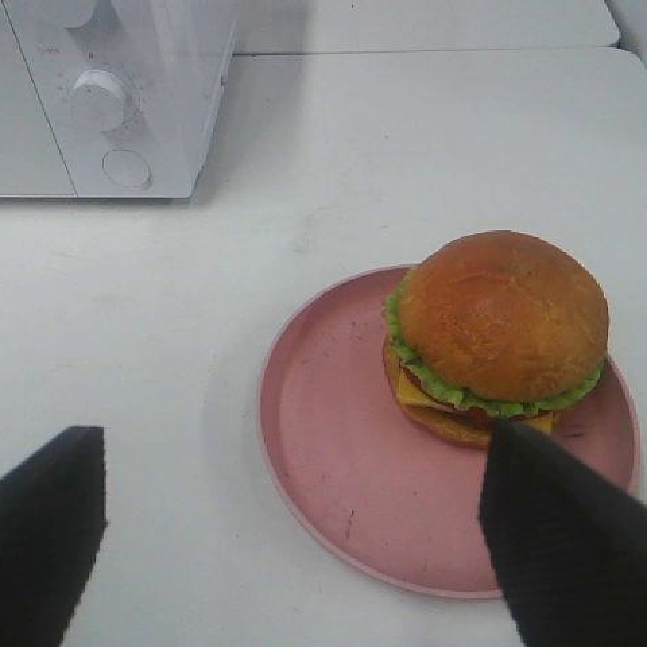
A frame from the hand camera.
Along the camera's left-right direction, which way would the burger have to move to get closer to the round button at column 124, row 167: left or right? Answer: left
If someone blew on the burger from the side facing away from the middle of the photo, which way would it drift in the image, left or right? Answer: left
Assuming identical actual sizes, which would cover fewer pixels: the burger or the round button at column 124, row 167? Answer: the round button
